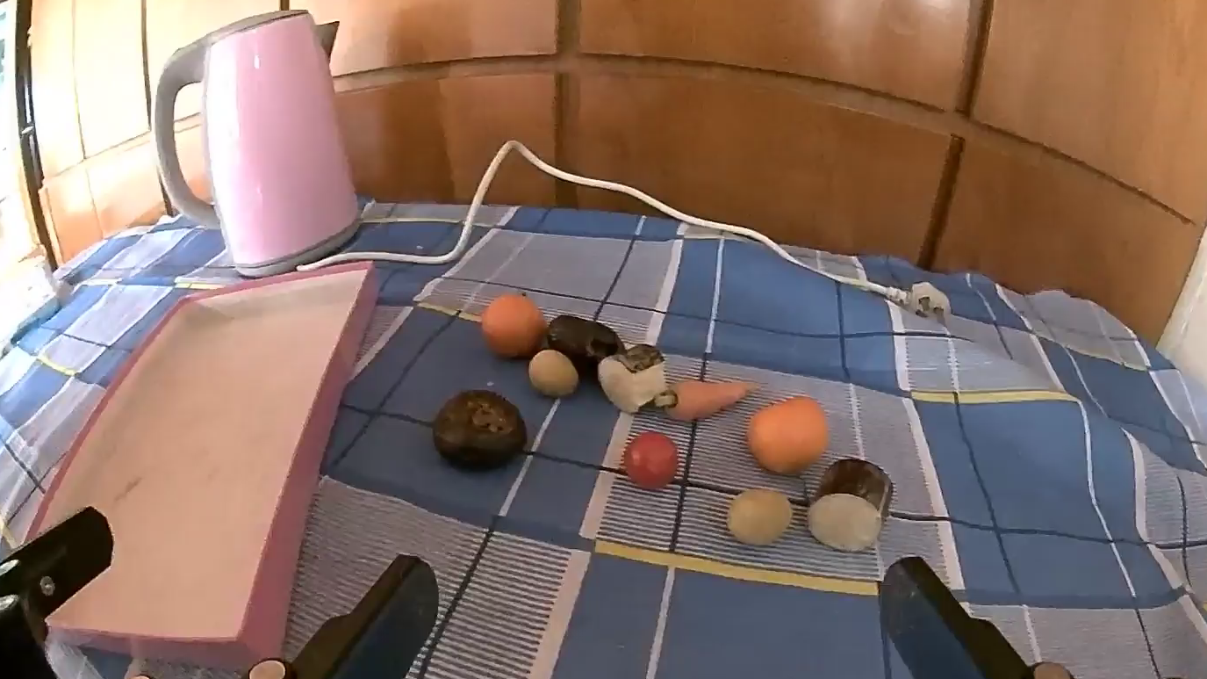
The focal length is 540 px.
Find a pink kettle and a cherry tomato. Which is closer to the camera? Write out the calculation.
Pink kettle: pixel (276, 164), depth ≈ 35.3 cm
Cherry tomato: pixel (652, 458), depth ≈ 24.5 cm
Compare the depths: 24.5 < 35.3
Answer: cherry tomato
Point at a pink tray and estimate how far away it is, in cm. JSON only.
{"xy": [198, 453], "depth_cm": 22.4}
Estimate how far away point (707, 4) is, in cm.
39.3
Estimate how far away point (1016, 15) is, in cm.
32.9
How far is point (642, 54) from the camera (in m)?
0.432
